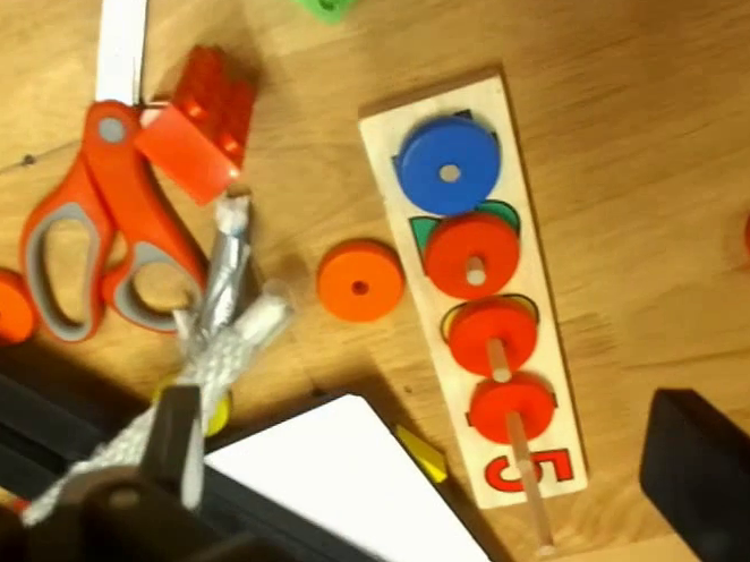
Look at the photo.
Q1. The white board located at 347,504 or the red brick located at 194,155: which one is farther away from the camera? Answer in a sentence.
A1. Comparing the white board located at 347,504 with the red brick located at 194,155, the object at greater depth is the white board.

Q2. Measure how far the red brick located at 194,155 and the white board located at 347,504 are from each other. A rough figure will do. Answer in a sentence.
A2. As the crow flies, the red brick located at 194,155 to the white board located at 347,504 is 8 inches.

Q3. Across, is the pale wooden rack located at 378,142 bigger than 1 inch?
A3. Yes

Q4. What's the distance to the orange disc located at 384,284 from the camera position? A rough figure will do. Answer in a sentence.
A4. Measured from the camera, the orange disc located at 384,284 is 14 inches away.

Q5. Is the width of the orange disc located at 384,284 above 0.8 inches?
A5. Yes

